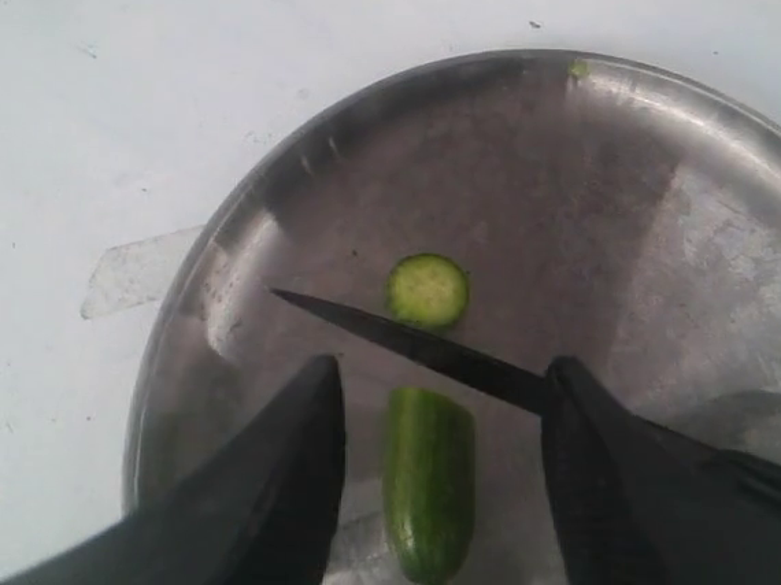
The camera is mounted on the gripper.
[request] What vertical jog, in the gripper's frame, puts the fingertips in line with the vegetable?
[reply] down: 2 in
[request] What's the spacing between the jaw tips and the blade?
[reply] around 3 in
[request] Give me the range from the camera to the cut round slice.
[reply] around 8 in
[request] Looking down from my wrist, is the plate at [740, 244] off to my left?
[reply] no
[request] By how much should the gripper move forward to bring its tips level with the plate?
[reply] around 5 in
[request] Would the hand remain short of the vegetable following a 3 in forward move along its axis?
[reply] no
